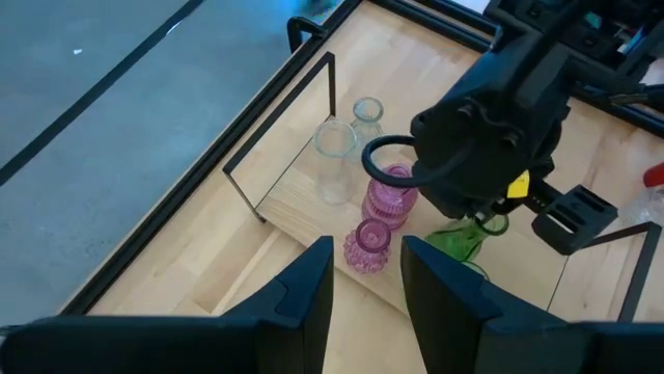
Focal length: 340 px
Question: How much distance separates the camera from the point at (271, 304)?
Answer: About 0.062 meters.

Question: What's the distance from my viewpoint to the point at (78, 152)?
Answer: About 1.501 meters.

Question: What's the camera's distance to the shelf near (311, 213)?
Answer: About 0.482 meters.

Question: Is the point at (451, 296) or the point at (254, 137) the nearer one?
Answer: The point at (451, 296).

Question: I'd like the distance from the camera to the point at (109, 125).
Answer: About 1.558 meters.

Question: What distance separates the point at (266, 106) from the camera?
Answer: About 0.597 meters.

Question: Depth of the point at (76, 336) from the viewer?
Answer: About 0.035 meters.

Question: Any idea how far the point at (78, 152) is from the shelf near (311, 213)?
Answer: About 1.533 meters.

